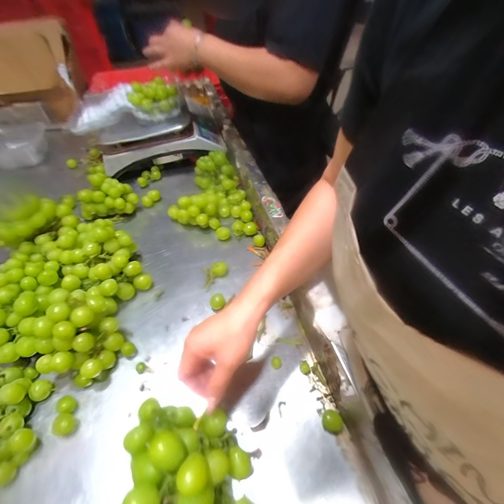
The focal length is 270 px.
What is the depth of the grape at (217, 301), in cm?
46.6
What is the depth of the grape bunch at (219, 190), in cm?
63.2
